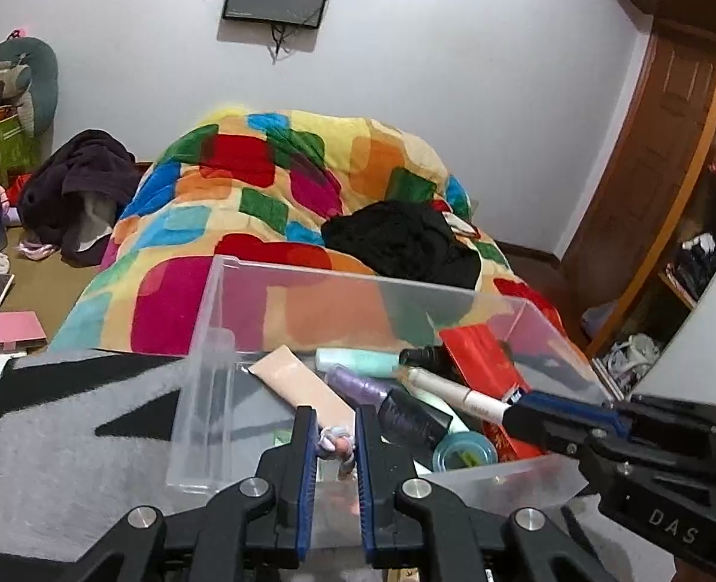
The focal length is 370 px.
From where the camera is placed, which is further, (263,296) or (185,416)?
(263,296)

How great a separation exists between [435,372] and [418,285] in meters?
0.07

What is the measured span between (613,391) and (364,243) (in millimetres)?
1298

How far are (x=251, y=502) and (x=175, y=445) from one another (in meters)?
0.05

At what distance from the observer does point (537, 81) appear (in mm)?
1584

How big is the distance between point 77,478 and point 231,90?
63.35 inches

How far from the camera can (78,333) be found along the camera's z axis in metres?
0.33

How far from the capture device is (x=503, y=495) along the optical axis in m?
0.15

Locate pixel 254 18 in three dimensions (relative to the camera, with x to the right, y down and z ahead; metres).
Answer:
(-0.390, -1.101, 1.128)

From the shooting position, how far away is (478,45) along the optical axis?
1433 millimetres

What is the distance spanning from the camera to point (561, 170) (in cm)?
197.2

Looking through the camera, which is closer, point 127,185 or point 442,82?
point 127,185

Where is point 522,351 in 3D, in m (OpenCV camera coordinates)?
(0.142, 0.050, 0.293)

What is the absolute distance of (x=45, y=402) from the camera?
16.3cm

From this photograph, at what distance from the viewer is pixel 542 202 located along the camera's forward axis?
2102mm

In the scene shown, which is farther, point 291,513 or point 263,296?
point 263,296

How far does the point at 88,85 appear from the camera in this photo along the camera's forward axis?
1.10m

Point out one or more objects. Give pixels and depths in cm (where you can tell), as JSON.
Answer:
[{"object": "braided pastel cord", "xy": [337, 444]}, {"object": "colourful quilt", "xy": [305, 178], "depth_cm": 75.4}, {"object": "clear plastic box", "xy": [221, 297]}]
